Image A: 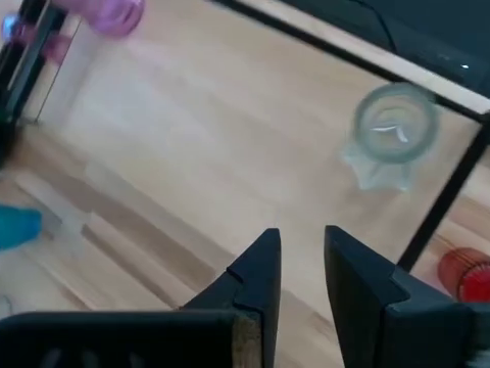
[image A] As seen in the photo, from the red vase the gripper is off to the left.
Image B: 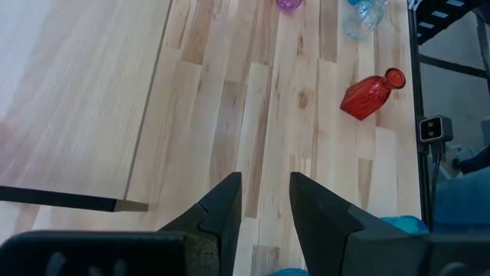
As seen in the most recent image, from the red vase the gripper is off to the left.
